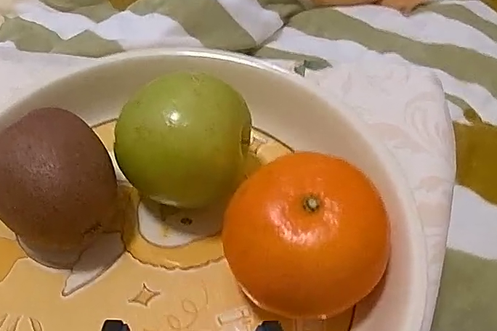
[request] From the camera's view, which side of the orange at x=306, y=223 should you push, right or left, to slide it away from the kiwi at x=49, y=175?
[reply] left
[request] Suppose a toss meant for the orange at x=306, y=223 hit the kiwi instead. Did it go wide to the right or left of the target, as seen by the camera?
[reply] left
